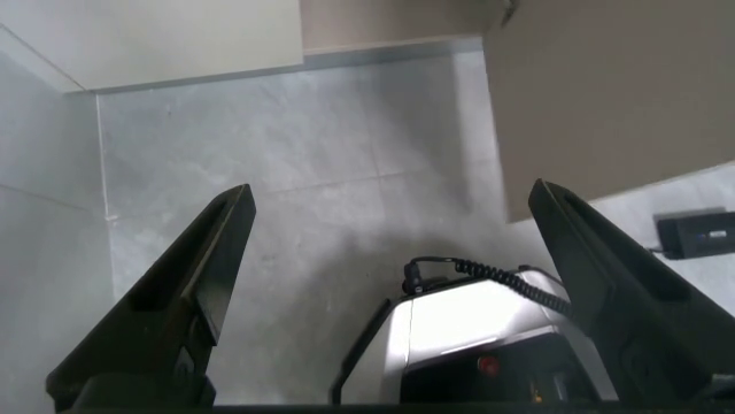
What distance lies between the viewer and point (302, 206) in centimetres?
78.7

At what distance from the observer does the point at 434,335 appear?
20.71 inches

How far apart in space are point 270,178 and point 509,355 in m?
0.554

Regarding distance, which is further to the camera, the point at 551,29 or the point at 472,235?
the point at 472,235

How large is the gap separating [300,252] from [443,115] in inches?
17.66

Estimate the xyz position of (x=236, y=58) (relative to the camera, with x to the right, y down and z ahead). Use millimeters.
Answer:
(-224, -266, 658)

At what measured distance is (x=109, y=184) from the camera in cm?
74.1

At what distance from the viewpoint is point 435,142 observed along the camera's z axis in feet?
2.785

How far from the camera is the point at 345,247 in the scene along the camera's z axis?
779mm

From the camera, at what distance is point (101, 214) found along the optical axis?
719mm

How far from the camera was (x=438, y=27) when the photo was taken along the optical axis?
0.724m

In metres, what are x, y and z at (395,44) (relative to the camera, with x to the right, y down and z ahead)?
(0.063, -0.318, 0.721)

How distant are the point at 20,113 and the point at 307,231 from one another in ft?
1.597

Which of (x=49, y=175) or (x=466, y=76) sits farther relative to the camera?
(x=466, y=76)

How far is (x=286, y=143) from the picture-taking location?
806mm

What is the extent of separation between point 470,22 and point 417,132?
0.797ft

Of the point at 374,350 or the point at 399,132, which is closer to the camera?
the point at 374,350
